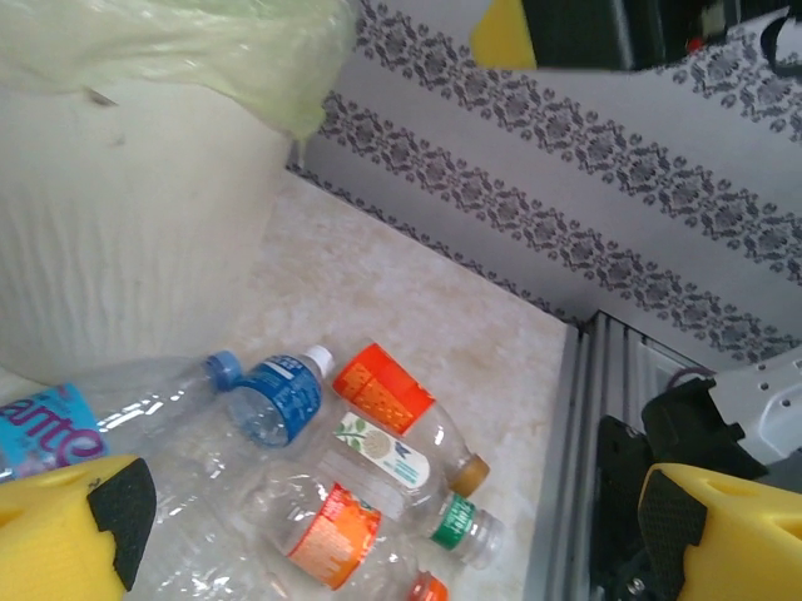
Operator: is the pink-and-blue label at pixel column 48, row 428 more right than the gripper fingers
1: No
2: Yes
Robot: 1
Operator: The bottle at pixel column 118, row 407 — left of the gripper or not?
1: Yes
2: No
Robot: 1
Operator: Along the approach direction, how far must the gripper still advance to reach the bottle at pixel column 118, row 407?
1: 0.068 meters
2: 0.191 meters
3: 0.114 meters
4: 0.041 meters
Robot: 2
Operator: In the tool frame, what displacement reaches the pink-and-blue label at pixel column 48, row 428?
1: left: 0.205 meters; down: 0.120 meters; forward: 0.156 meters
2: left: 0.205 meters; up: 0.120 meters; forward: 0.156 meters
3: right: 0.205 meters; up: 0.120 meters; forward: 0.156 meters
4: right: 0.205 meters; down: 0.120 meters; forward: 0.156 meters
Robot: 1
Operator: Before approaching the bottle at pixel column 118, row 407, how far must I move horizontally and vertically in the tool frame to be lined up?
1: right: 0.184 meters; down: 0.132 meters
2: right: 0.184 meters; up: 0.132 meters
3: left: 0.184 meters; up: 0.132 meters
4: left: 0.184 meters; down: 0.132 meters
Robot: 4
